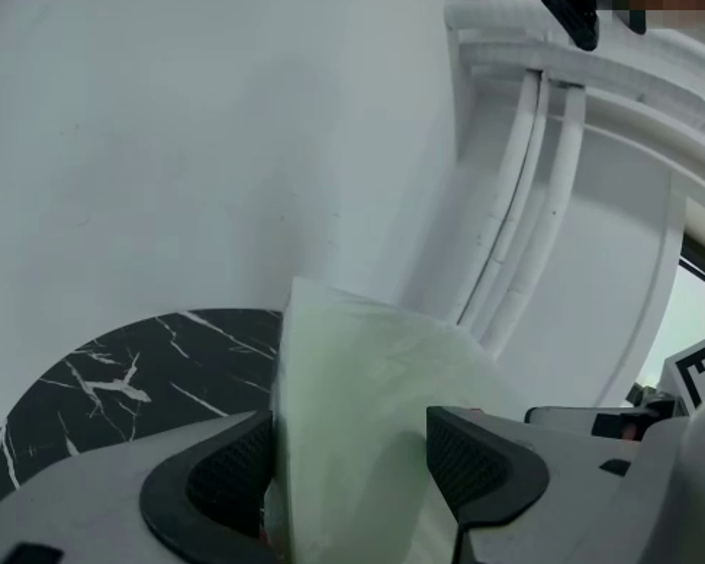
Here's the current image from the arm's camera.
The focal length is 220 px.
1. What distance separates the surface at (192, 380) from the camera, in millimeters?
Depth: 221 mm.
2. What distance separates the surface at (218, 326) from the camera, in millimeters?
Depth: 358 mm.
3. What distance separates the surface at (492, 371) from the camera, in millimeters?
Depth: 153 mm.
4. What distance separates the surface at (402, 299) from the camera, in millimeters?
Depth: 1071 mm.
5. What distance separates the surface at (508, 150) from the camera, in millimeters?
Depth: 669 mm.
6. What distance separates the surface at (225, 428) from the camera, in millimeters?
Depth: 55 mm.
